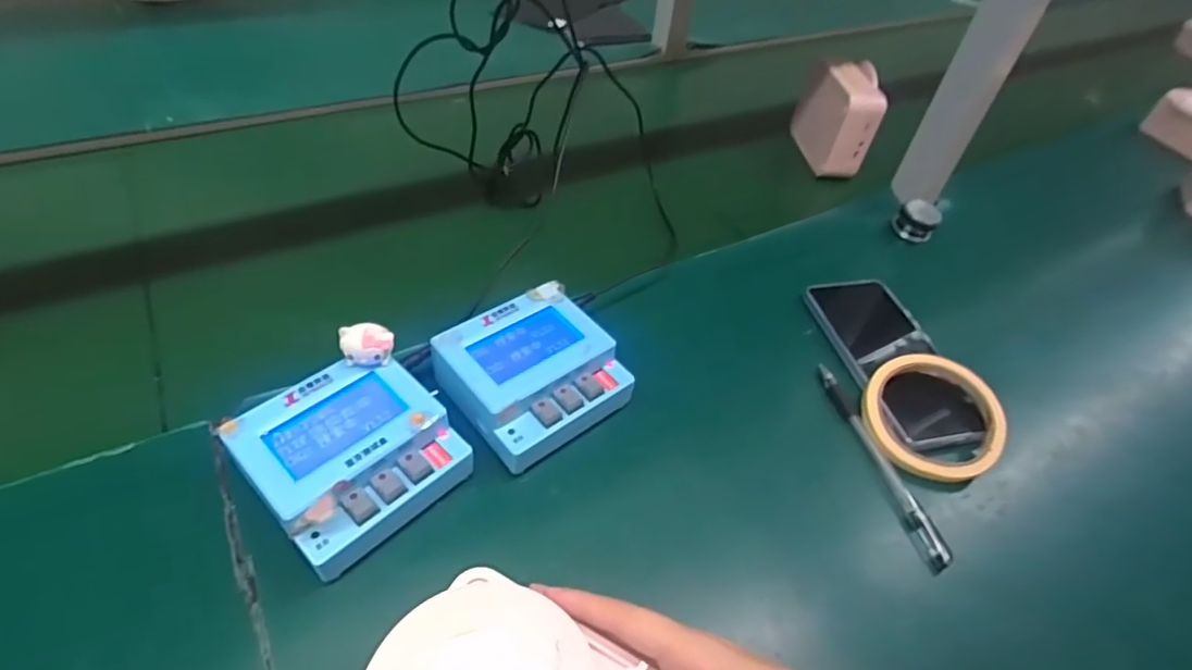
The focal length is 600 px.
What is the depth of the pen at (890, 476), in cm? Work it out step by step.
Opposite edges: (820, 364), (944, 567)
Actual size across the view ≈ 16.5 cm
Apparent size = √((944 − 820)² + (567 − 364)²) = 238 px
Distance = focal length × actual size / apparent size = 600 × 16.5 / 238 = 41.6 cm
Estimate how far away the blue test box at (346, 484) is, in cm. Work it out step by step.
Opposite edges: (269, 510), (432, 393)
Actual size across the view ≈ 11.8 cm
Apparent size = √((432 − 269)² + (510 − 393)²) = 201 px
Distance = focal length × actual size / apparent size = 600 × 11.8 / 201 = 35.2 cm
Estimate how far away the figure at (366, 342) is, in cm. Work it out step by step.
Opposite edges: (339, 344), (394, 344)
Actual size across the view ≈ 3.4 cm
Apparent size = 394 − 339 = 55 px
Distance = focal length × actual size / apparent size = 600 × 3.4 / 55 = 37.1 cm
